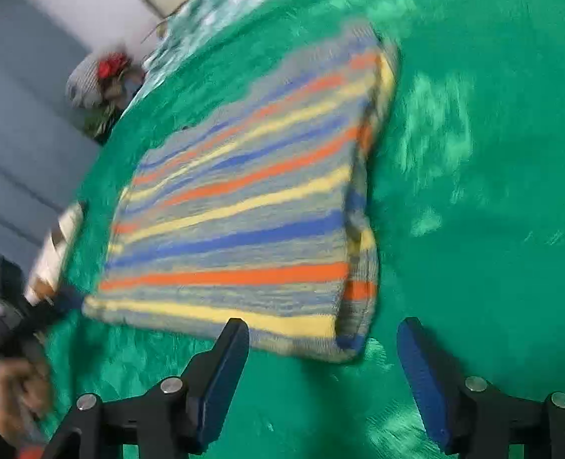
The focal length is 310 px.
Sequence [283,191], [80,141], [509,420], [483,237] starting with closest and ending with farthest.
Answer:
[509,420] → [483,237] → [283,191] → [80,141]

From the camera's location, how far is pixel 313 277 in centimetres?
15.5

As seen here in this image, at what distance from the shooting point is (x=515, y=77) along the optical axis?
0.431ft

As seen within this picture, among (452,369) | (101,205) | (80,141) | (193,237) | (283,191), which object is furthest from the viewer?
(80,141)

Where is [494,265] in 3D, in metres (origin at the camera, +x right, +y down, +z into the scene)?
(0.086, 0.014, 0.104)

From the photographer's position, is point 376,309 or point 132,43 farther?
point 132,43

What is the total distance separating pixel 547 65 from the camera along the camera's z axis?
0.389ft

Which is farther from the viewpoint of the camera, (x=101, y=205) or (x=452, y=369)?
(x=101, y=205)

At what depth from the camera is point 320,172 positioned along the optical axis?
0.19 m

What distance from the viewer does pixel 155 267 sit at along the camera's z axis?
0.903 feet

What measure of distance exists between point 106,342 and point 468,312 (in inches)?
13.44

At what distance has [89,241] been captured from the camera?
0.52 meters

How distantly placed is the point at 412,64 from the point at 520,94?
0.291 ft

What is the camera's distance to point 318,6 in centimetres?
39.7

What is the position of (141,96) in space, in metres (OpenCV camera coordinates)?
(-0.661, -0.610, 1.227)

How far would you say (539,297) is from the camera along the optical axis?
0.282 feet

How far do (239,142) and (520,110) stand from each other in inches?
9.06

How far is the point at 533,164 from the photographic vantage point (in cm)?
10.8

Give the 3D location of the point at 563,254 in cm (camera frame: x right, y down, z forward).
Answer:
(11.1, 0.8, 8.5)

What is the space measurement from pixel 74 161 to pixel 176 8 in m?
1.11

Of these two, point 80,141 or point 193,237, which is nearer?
point 193,237

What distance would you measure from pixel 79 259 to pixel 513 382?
67.2cm

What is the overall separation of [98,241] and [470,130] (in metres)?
0.54
